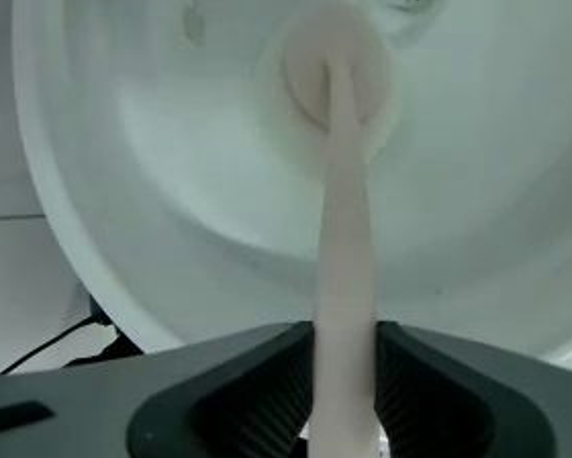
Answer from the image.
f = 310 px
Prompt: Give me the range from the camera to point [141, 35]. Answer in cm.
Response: about 18.4 centimetres

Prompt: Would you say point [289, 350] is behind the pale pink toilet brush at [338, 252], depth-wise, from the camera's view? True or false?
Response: false

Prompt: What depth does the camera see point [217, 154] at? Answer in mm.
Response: about 210 millimetres

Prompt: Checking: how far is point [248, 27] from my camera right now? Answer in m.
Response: about 0.200 metres

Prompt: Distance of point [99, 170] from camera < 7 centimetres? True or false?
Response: false

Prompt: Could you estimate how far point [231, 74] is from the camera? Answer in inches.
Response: about 8.1 inches

